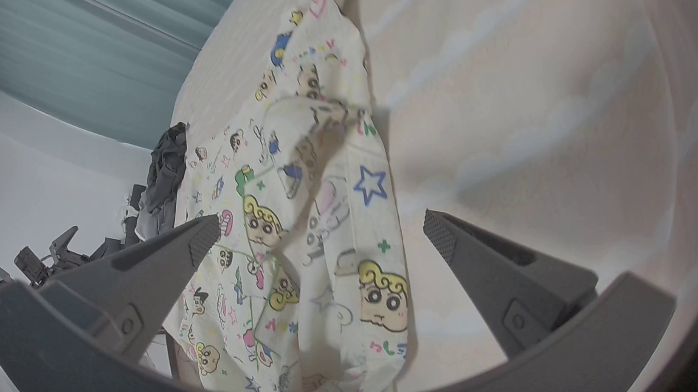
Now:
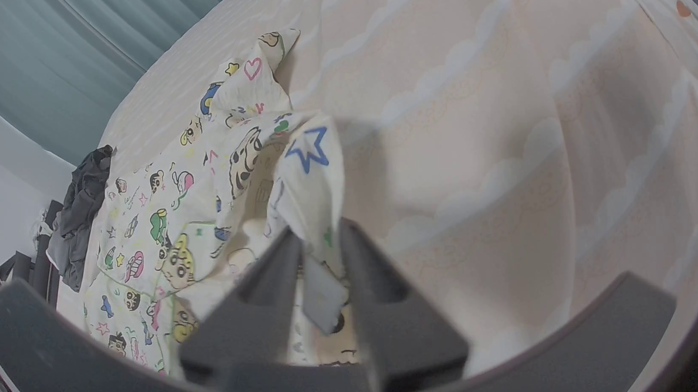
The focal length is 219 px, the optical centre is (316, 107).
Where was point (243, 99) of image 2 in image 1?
[313, 39]
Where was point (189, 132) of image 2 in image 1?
[263, 86]
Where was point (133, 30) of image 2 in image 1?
[179, 14]
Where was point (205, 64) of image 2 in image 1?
[261, 24]
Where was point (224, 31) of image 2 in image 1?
out of view
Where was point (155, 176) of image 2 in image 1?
[234, 136]
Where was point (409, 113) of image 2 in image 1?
[505, 24]
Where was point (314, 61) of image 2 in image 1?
out of view
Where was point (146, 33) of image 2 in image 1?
[192, 14]
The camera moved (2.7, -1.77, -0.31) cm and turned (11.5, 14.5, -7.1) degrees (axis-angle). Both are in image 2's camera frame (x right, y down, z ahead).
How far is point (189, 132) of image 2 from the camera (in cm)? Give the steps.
Match in image 1: (263, 86)
Lens distortion: too large to triangulate
Estimated depth ≈ 25.8 cm
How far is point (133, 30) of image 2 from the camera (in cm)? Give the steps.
Match in image 1: (179, 14)
Lens distortion: too large to triangulate
Estimated depth ≈ 118.1 cm
